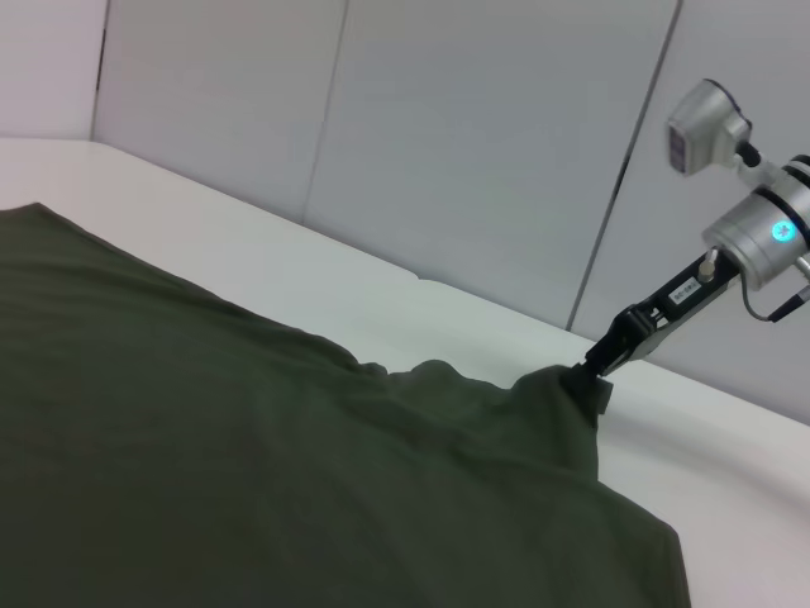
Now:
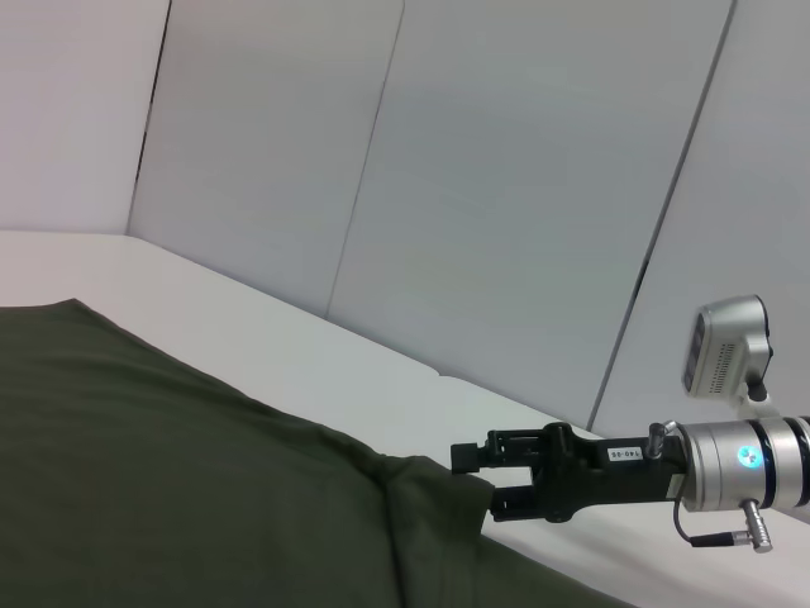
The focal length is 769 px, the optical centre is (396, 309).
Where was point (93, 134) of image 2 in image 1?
[49, 32]
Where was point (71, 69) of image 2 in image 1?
out of view
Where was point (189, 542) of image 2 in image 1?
[164, 437]
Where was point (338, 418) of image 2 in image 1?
[316, 320]
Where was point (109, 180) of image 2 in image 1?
[69, 82]
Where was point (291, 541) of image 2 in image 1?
[269, 435]
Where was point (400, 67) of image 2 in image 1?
out of view
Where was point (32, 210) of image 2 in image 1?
out of view
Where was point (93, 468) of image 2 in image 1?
[62, 367]
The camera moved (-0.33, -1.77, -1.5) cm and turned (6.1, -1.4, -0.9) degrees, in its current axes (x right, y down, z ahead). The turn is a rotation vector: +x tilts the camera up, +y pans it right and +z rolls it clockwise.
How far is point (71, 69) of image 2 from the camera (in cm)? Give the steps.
In image 1: out of view, so can't triangulate
Estimated depth ≈ 100.1 cm
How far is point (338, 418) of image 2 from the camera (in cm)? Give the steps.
In image 1: (316, 320)
Lens distortion: small
Without the rotation = (316, 320) rotated by (-6.1, 1.4, 0.9) degrees = (334, 401)
Parallax in y = 401 - 418 = -17 px
Pixels from centre = 401 - 309 = 92 px
Depth = (focal length × move down - pixels from centre × move ahead) / parallax = (769 × (-1.77) - 92 × (-1.5)) / (-17) = (-1361.13 - (-138)) / (-17) = -1223.13 / (-17) = 71.9 cm
